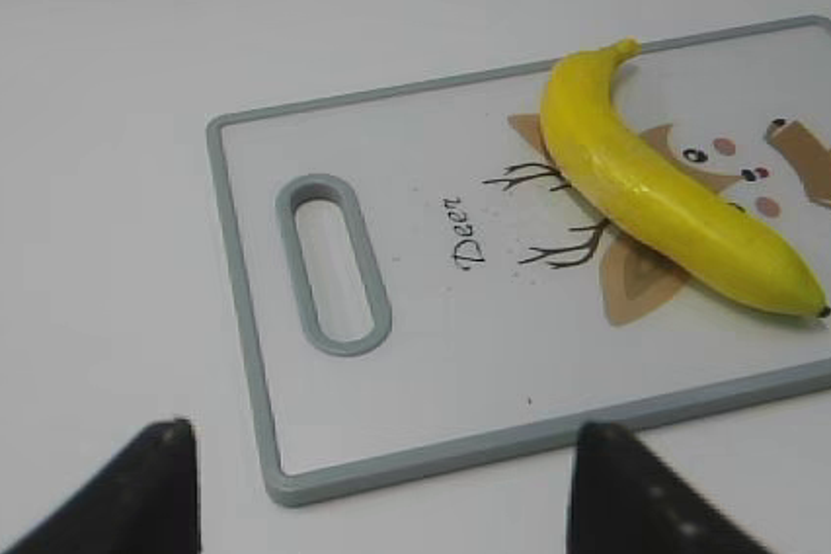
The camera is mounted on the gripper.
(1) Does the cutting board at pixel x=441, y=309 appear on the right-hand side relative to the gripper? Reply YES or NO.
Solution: YES.
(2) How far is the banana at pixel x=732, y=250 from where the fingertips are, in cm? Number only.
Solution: 33.2
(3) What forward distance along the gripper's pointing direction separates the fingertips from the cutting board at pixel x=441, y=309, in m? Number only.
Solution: 0.293
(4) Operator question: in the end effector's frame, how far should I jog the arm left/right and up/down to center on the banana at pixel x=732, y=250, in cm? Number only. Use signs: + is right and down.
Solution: [15.3, 7.6]
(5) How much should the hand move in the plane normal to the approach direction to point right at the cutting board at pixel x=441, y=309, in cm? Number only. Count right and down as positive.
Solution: [3.0, 10.8]
